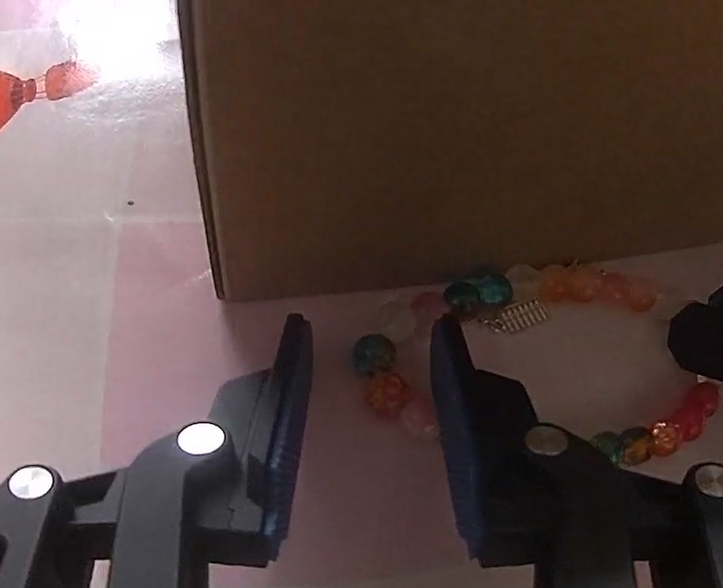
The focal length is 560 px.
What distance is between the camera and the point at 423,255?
0.129 m

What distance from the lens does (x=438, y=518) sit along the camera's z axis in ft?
0.377

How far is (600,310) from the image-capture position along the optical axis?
0.146m

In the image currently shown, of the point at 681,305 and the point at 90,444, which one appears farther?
the point at 681,305

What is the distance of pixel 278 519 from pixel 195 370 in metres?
0.058

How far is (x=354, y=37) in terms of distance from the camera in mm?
72

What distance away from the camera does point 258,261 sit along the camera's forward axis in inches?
4.68

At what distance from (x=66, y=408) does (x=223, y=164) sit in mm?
70

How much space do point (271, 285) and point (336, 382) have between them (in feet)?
0.088

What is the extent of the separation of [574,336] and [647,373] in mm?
24

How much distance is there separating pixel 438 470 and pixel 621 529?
60 mm

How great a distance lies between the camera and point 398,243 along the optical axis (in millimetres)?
123

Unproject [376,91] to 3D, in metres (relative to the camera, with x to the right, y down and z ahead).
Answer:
(0.002, -0.031, 0.082)

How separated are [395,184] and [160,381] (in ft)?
0.225

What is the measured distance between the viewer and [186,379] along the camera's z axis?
12.3 cm

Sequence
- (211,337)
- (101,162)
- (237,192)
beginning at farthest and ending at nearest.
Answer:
(101,162)
(211,337)
(237,192)

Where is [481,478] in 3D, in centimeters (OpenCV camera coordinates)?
(1.7, 2.7, 7.8)

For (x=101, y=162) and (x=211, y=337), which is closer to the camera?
(x=211, y=337)

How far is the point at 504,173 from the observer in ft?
0.349

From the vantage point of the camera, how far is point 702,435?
0.130m

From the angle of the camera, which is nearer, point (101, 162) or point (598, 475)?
point (598, 475)

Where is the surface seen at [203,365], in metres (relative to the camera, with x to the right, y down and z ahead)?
(-0.036, 0.017, 0.125)

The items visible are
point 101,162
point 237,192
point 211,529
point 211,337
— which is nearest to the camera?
point 211,529
